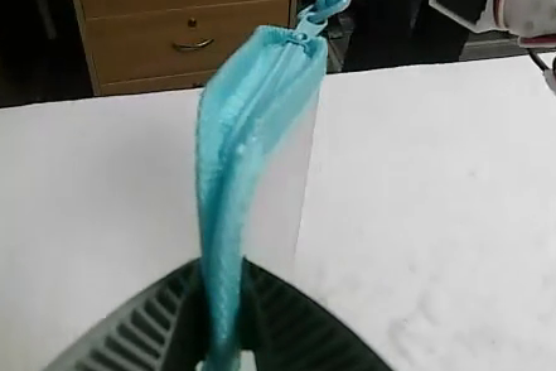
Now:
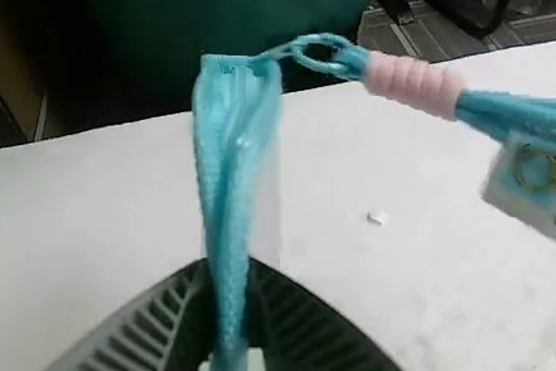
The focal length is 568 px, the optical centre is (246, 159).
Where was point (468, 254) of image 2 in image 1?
[370, 245]
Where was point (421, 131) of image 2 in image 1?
[343, 145]
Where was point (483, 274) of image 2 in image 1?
[380, 261]
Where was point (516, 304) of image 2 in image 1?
[403, 285]
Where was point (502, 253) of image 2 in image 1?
[397, 245]
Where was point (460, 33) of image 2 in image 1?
hidden
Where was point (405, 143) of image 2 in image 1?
[329, 153]
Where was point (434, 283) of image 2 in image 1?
[341, 266]
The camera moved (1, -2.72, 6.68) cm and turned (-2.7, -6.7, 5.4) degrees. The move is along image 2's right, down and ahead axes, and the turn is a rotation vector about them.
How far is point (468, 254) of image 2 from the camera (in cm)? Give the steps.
In image 1: (370, 245)
Lens distortion: small
With the camera's turn undone = (370, 245) rotated by (2.7, 6.7, -5.4) degrees = (447, 205)
Disparity in y = 205 - 254 = -49 px
Pixels from centre = 205 - 159 = 46 px
Depth = (focal length · move down - pixels from centre · move ahead) / disparity = (568 · (-2.72) - 46 · 6.68) / (-49) = (-1544.96 - 307.28) / (-49) = -1852.24 / (-49) = 37.8 cm
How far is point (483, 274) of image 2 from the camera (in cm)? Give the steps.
In image 1: (380, 261)
Lens distortion: small
With the camera's turn undone = (380, 261) rotated by (2.7, 6.7, -5.4) degrees = (459, 220)
Disparity in y = 220 - 274 = -54 px
Pixels from centre = 220 - 159 = 61 px
Depth = (focal length · move down - pixels from centre · move ahead) / disparity = (568 · (-2.72) - 61 · 6.68) / (-54) = (-1544.96 - 407.48) / (-54) = -1952.44 / (-54) = 36.2 cm
